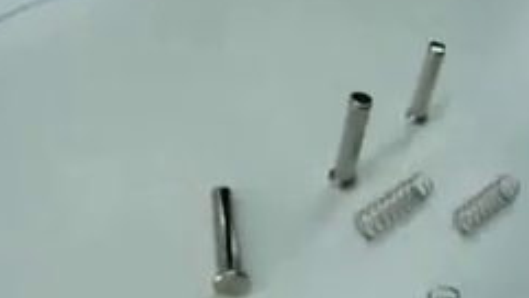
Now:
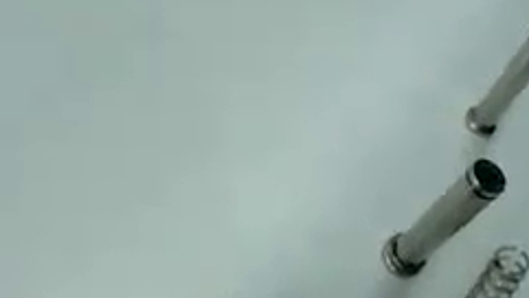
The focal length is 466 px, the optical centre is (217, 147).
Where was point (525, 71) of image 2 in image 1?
[432, 71]
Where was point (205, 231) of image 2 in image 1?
[218, 157]
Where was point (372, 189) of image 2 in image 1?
[325, 144]
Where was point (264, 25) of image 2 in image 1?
[271, 63]
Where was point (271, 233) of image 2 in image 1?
[257, 160]
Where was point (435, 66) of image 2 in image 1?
[387, 86]
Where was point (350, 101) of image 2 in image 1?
[319, 102]
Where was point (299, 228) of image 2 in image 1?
[275, 159]
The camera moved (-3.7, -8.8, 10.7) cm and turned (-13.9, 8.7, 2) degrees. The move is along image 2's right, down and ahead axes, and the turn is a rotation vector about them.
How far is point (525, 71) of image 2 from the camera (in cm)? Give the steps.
Same point in image 1: (432, 71)
Lens distortion: too large to triangulate
Depth ≈ 15.9 cm
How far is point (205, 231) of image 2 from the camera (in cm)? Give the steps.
Same point in image 1: (218, 157)
Lens distortion: small
With the camera's turn undone = (218, 157) rotated by (13.9, -8.7, -2) degrees = (144, 43)
Shift in y = 43 - 231 = -188 px
Pixels from centre = 43 - 147 = -104 px
Depth = (focal length × move down - pixels from centre × move ahead) / shift = (466 × (-8.8) - (-104) × 10.7) / (-188) = (-4100.8 - (-1112.8)) / (-188) = -2988 / (-188) = 15.9 cm
